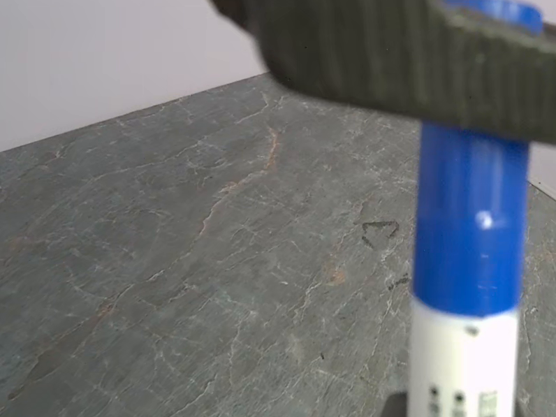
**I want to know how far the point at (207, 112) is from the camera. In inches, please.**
around 24.3 inches

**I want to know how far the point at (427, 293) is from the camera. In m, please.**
around 0.060 meters

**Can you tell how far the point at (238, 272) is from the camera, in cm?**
around 46.2 centimeters

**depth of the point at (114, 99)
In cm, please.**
around 58.2 centimeters

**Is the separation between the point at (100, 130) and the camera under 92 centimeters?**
yes

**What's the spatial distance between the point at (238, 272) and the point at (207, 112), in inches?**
around 9.0 inches

